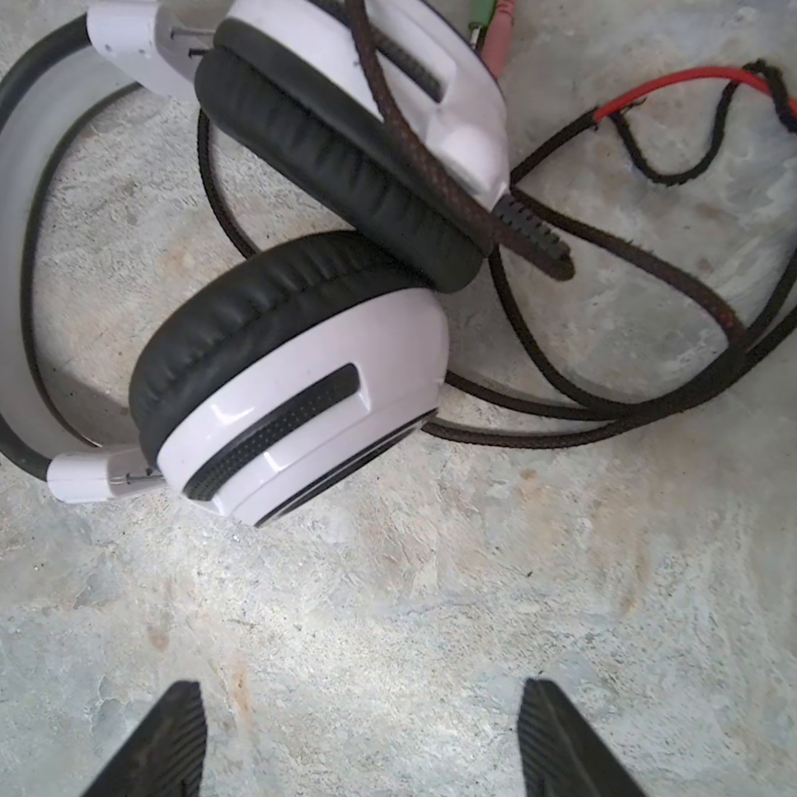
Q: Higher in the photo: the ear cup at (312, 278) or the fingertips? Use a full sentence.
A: In the photo, the ear cup at (312, 278) appears higher than the fingertips.
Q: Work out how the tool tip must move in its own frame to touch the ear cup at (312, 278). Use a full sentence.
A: You'd move 0.010 meters to the left, 0.047 meters up and 0.082 meters forward.
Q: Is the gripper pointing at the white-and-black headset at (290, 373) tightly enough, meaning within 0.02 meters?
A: no
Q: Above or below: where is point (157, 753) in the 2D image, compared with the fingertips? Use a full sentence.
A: In the 2D image, point (157, 753) is below the fingertips.
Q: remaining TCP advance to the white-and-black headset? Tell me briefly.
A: 0.064 meters or so.
